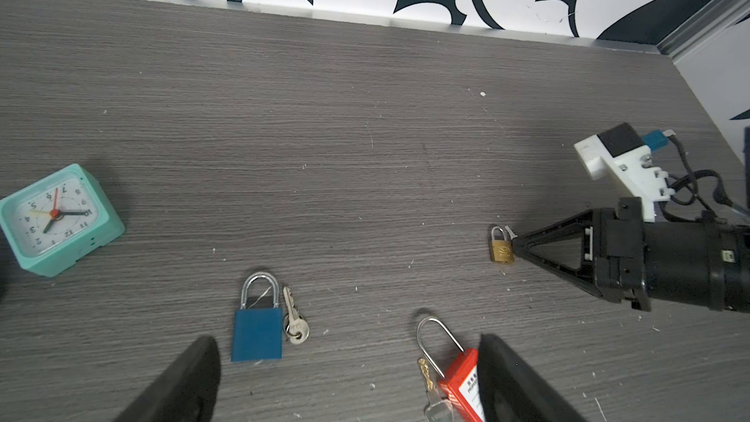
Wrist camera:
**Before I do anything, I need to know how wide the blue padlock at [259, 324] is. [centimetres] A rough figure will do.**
The blue padlock at [259, 324]: about 4 centimetres.

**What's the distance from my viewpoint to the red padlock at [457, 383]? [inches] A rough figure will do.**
The depth is 10 inches.

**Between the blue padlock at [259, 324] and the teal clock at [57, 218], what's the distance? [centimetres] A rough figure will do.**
17 centimetres or so.

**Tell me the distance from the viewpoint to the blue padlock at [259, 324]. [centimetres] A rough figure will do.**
Looks like 25 centimetres.

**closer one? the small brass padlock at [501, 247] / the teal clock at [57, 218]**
The teal clock is closer.

